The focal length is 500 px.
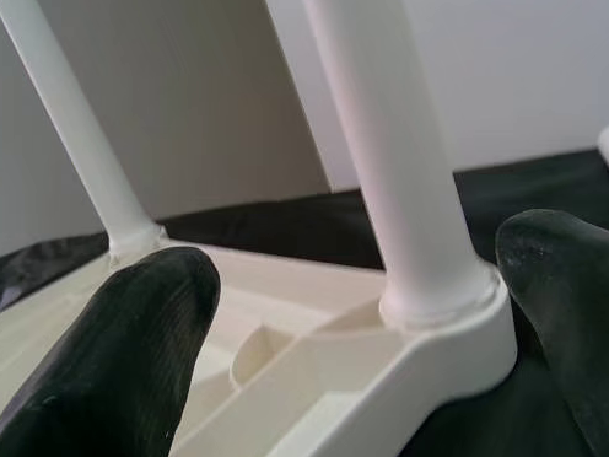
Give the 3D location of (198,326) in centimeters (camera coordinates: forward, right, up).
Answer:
(9.1, -1.9, -1.8)

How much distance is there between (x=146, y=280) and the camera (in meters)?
0.080

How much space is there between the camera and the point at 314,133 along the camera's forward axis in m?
0.583

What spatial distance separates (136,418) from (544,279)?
6.8 cm

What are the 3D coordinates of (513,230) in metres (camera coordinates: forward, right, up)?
(0.096, 0.041, 0.000)

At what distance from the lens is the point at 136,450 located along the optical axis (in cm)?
6.9

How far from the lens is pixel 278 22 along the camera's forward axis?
1.831 feet

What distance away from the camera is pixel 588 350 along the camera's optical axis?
0.072m

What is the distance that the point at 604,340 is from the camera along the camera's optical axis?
0.068 metres

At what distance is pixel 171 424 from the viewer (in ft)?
0.266

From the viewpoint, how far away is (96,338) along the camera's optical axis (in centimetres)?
6.7

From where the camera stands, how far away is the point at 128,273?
0.270ft

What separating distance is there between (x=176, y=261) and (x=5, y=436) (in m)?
0.037

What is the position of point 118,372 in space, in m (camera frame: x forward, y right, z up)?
(0.066, -0.024, -0.019)
